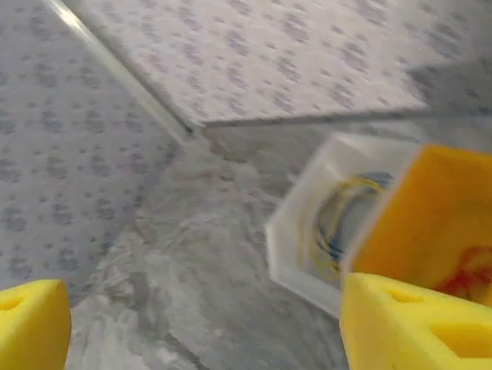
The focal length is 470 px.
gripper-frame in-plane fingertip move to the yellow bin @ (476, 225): right 26.1 cm; down 20.6 cm
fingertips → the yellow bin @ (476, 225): 43.9 cm
